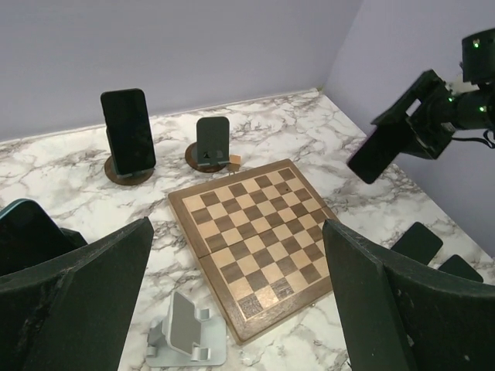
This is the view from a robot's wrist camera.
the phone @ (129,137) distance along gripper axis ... 0.331 meters.
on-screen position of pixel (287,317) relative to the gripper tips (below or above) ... Below.
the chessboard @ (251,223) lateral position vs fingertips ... Right by 0.011 meters.
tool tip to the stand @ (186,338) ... 0.277 meters.
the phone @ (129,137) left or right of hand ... Left.
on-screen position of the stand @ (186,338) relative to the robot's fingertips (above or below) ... Below.
